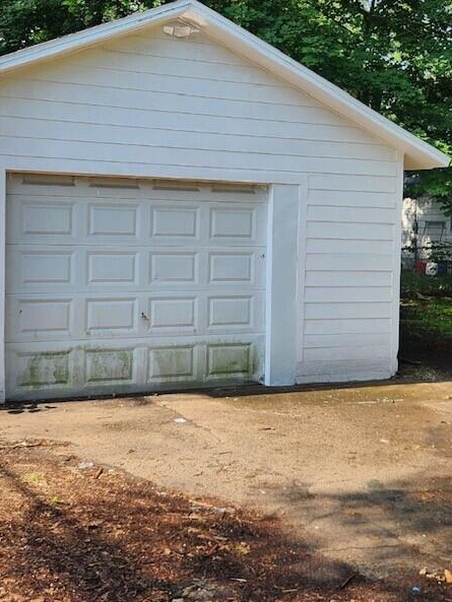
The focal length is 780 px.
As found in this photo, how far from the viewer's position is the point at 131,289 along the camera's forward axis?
7.91m

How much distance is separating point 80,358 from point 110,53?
3.03 metres

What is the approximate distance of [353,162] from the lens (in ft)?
28.6

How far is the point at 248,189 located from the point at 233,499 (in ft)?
13.7

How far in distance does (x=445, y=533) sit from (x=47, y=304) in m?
4.47

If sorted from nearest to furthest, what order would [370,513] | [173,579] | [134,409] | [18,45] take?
[173,579] < [370,513] < [134,409] < [18,45]

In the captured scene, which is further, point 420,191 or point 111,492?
point 420,191

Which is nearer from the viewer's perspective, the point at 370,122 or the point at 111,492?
the point at 111,492

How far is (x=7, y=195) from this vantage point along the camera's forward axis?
7.33 metres

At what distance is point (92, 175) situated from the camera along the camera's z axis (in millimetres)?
7589

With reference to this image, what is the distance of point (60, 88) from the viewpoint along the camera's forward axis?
731 centimetres

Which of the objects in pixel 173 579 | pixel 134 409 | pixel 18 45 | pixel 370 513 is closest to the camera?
pixel 173 579

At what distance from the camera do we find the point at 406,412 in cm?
743

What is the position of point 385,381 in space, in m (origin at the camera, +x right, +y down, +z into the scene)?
(1.84, 0.91, 9.04)

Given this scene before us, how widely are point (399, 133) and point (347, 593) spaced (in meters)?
5.94

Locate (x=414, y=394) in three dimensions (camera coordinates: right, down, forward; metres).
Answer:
(2.00, 0.97, 8.29)

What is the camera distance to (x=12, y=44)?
1415 cm

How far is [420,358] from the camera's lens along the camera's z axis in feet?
34.4

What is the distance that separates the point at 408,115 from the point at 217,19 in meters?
7.21

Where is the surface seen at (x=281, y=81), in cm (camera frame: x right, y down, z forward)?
(61, -238, 821)

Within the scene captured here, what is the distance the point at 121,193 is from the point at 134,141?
55 centimetres

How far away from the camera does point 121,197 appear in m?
7.81

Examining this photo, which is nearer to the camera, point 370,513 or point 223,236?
point 370,513
